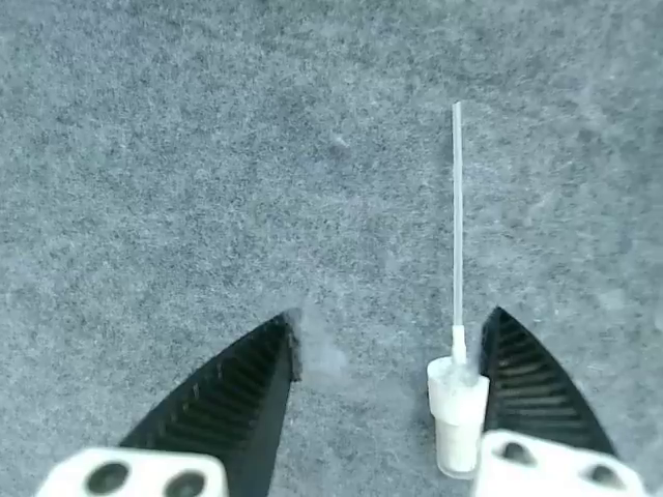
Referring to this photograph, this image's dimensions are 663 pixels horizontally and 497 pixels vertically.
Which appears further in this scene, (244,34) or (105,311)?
(105,311)

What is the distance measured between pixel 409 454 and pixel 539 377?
0.114 meters

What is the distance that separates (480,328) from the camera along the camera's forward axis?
0.178m

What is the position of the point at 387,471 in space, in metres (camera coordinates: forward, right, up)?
(0.196, 0.024, -0.093)

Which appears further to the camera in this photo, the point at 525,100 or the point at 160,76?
the point at 160,76

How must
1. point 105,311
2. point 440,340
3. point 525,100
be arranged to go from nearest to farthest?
1. point 525,100
2. point 440,340
3. point 105,311

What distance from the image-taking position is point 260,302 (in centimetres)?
19.2

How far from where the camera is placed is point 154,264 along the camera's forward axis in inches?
7.78

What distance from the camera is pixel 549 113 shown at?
0.526 ft

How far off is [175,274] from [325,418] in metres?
0.087

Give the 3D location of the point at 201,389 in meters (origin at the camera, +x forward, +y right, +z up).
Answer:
(0.097, -0.027, -0.029)

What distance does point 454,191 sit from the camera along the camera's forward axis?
0.171 metres

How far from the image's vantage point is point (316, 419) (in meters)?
0.198

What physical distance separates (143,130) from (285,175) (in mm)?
61

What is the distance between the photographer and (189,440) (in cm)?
8.4

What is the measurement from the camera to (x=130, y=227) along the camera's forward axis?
0.644ft

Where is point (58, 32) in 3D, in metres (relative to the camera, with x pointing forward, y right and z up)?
(0.186, -0.108, 0.086)

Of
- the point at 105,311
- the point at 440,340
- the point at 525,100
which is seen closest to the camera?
the point at 525,100

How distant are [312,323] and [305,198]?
0.167 feet

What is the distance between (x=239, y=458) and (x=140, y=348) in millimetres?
143

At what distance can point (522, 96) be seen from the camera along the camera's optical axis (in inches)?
6.33

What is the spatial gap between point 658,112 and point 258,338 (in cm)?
14.8

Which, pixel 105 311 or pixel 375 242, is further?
pixel 105 311
